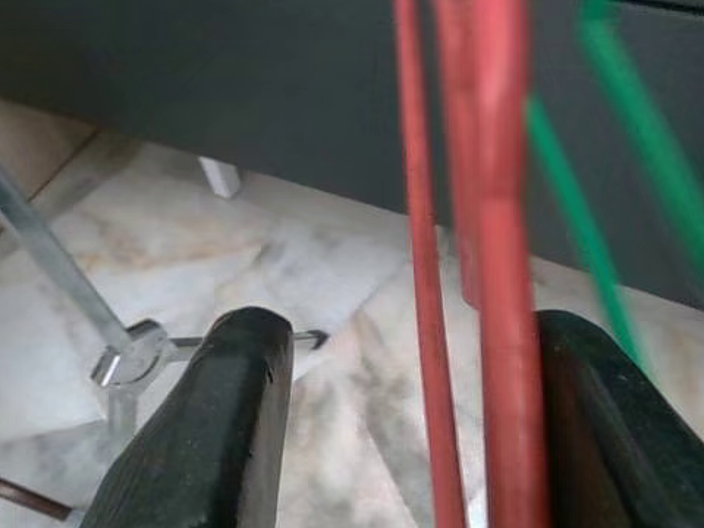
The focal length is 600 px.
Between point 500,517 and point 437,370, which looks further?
point 437,370

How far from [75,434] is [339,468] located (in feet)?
1.275

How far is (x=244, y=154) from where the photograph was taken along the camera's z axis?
0.811 m

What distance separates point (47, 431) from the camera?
861 millimetres

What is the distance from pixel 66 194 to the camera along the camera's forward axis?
44.83 inches

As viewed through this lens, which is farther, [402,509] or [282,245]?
[282,245]

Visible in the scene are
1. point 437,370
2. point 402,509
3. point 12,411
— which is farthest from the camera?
point 12,411

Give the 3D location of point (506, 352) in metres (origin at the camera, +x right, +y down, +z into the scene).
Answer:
(0.019, 0.011, 0.074)

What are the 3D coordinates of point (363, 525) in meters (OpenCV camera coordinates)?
(0.014, 0.334, 0.745)

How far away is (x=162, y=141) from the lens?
866 mm

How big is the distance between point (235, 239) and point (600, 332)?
98.1 cm

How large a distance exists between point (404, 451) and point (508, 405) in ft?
2.495

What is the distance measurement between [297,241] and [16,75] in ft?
1.584

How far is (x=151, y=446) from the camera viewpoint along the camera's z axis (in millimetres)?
62

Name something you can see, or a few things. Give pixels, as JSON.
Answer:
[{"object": "red bars", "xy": [496, 313]}]

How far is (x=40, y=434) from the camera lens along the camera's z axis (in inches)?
33.85

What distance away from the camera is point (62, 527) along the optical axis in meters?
0.782

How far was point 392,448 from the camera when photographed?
31.44 inches
